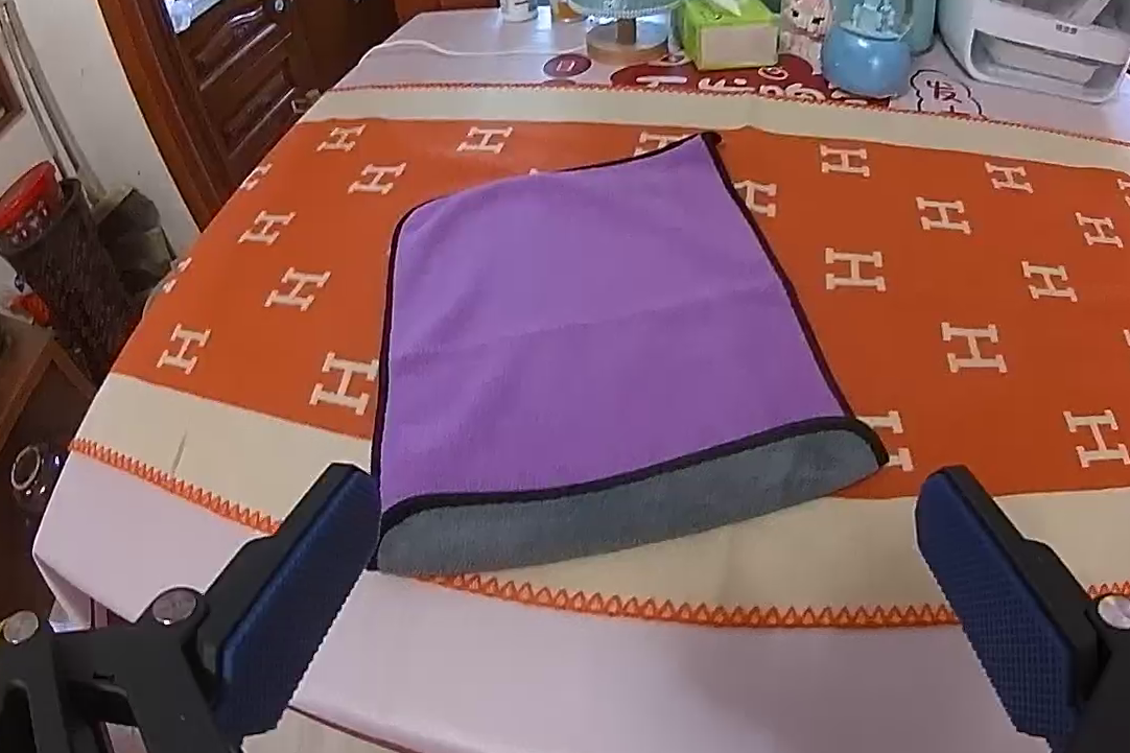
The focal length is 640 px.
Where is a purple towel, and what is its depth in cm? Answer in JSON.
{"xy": [583, 313], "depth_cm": 44.1}
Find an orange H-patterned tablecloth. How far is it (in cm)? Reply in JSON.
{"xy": [1009, 304], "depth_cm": 44.0}
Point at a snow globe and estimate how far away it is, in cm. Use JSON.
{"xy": [869, 32], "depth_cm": 61.7}
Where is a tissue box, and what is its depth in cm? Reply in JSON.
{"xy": [728, 23], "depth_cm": 66.8}
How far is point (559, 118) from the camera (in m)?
0.638
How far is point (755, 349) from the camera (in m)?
0.416
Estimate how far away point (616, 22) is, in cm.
76.0
